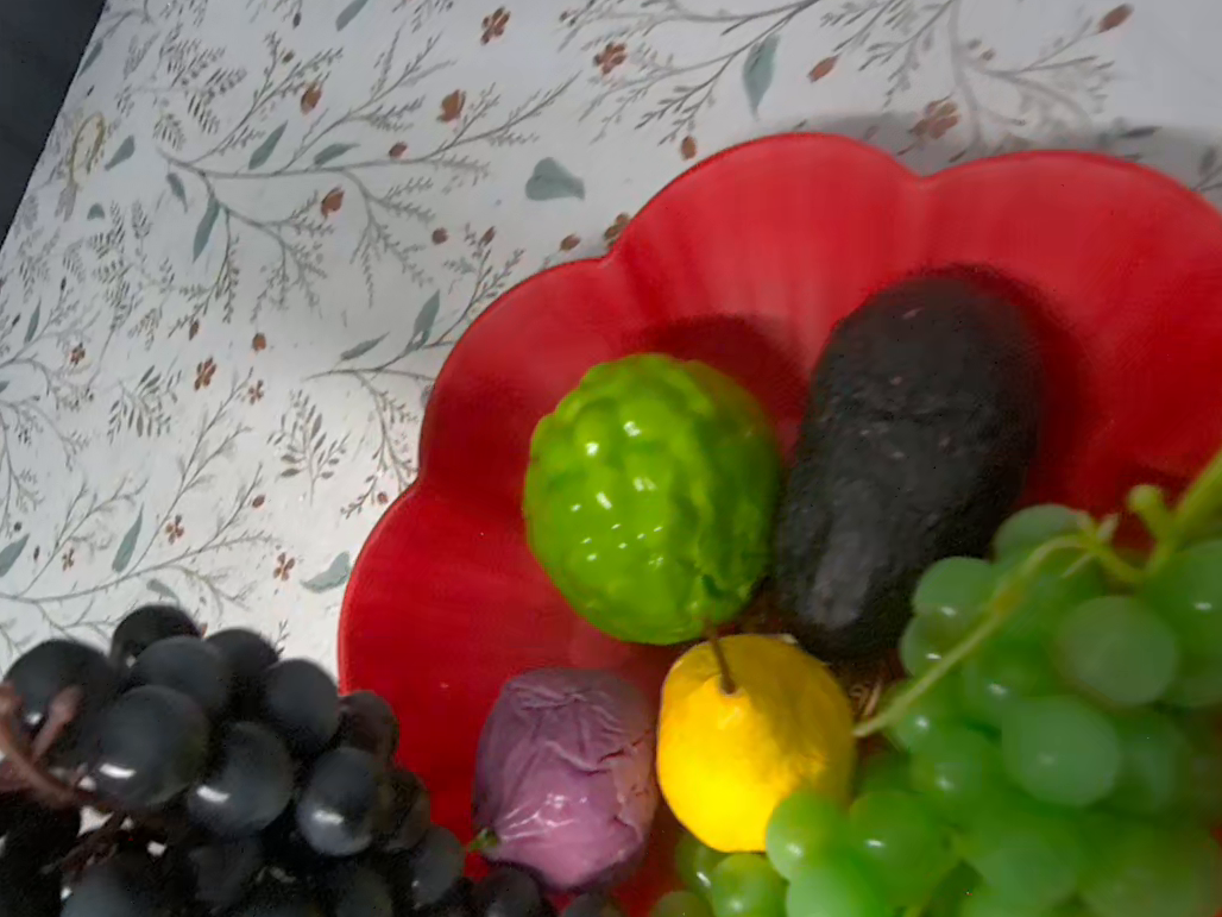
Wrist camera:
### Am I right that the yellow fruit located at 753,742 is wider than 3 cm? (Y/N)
Y

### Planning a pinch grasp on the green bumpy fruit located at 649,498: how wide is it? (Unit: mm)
Probably around 66 mm.

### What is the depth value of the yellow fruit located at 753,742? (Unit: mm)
Somewhere near 184 mm.

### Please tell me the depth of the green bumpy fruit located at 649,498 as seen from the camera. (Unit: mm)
Close to 195 mm.

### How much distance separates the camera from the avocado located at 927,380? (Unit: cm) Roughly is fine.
The depth is 18 cm.

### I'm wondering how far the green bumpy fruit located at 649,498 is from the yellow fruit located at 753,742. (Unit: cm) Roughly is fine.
About 6 cm, straight-line.

